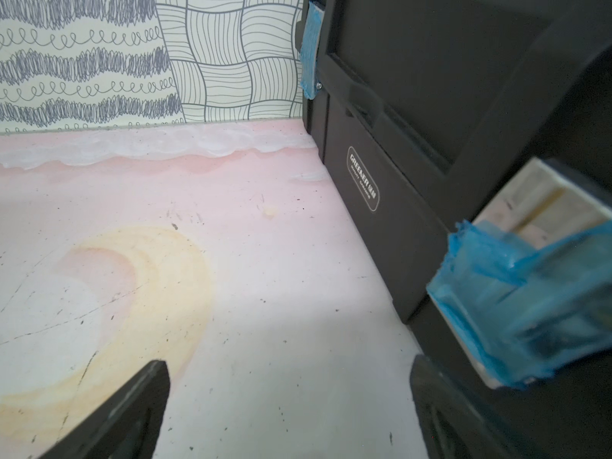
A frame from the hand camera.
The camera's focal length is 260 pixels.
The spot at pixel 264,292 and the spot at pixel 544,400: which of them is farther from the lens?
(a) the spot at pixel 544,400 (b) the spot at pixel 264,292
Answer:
(b)
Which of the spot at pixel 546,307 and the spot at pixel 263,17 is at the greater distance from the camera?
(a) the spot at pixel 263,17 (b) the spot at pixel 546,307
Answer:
(a)
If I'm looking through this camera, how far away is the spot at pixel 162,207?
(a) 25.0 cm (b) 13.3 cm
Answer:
(a)
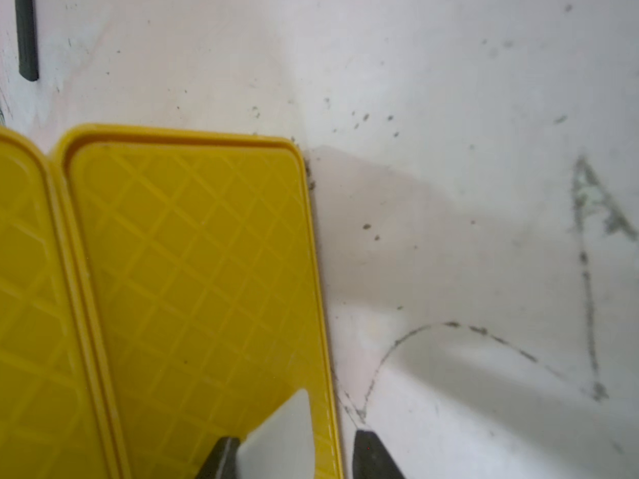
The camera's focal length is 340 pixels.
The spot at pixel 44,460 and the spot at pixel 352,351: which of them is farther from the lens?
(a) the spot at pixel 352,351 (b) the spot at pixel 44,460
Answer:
(a)
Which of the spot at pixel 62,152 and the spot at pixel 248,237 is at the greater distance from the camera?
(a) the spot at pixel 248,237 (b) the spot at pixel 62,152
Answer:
(a)
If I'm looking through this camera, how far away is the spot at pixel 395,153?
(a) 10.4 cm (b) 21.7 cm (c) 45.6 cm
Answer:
(a)
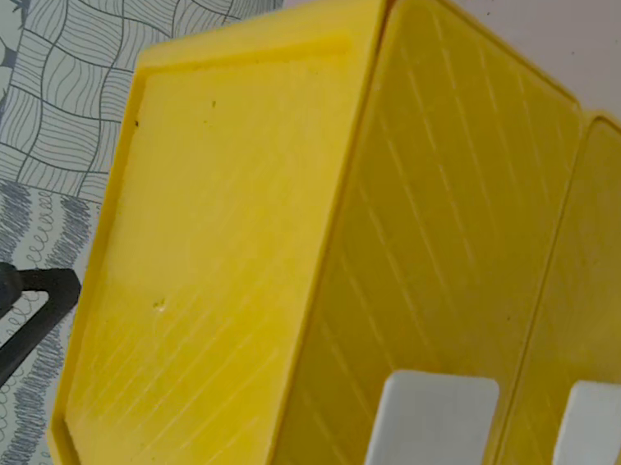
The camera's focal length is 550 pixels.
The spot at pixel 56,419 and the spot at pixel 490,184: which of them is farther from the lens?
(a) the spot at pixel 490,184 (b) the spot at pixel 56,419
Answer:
(b)
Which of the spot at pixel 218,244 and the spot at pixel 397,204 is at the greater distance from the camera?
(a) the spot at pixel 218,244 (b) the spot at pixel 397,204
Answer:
(a)
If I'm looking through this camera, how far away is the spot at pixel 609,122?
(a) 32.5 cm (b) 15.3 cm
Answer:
(b)
